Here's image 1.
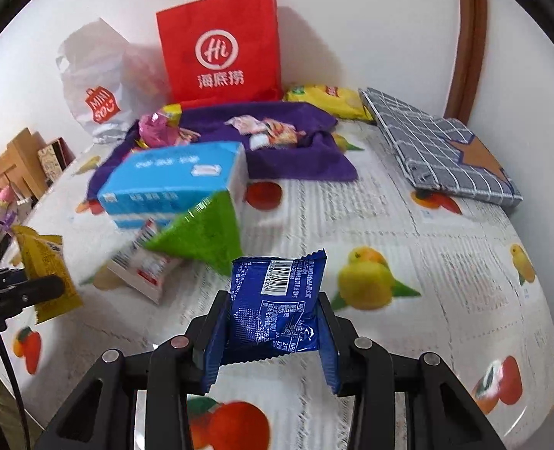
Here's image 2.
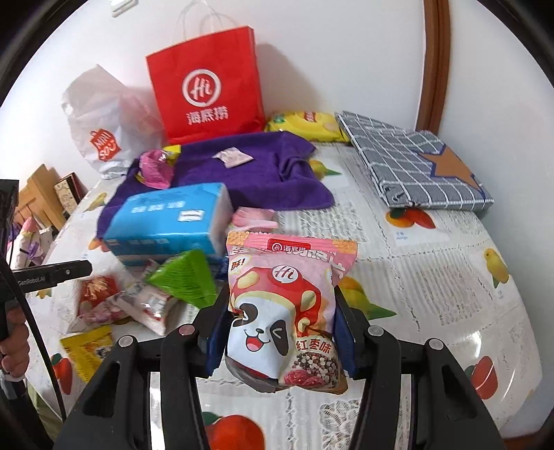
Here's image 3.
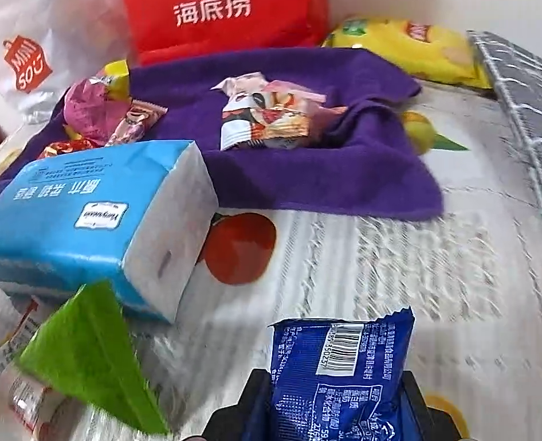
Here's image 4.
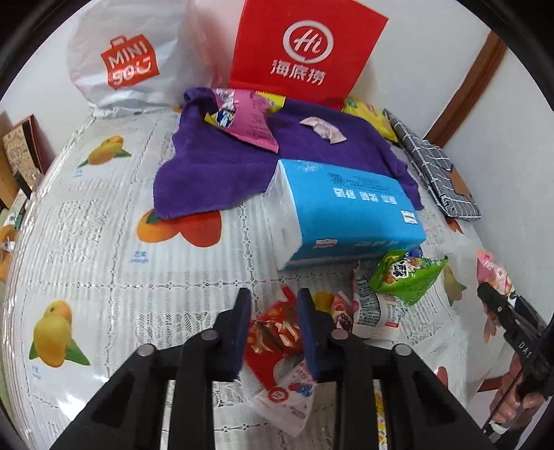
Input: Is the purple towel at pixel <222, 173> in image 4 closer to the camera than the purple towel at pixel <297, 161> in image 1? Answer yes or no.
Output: Yes
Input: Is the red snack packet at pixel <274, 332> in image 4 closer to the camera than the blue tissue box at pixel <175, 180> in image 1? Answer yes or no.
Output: Yes
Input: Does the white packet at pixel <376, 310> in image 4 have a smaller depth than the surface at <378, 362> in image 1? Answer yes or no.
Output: No
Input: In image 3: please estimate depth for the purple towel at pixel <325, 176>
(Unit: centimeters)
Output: 19.6
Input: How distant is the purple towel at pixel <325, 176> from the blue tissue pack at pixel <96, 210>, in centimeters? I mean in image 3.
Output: 12.2
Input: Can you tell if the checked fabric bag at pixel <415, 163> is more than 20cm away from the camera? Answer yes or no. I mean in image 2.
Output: Yes
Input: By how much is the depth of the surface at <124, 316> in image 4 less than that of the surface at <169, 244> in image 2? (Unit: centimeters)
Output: 6.8
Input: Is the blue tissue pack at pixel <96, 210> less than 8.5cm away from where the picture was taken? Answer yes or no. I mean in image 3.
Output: No
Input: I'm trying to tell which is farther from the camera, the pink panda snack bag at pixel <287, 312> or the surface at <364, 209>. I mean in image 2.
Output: surface at <364, 209>
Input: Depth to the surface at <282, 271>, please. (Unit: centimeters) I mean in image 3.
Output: 18.3
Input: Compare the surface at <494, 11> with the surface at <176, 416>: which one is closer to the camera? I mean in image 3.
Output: surface at <176, 416>
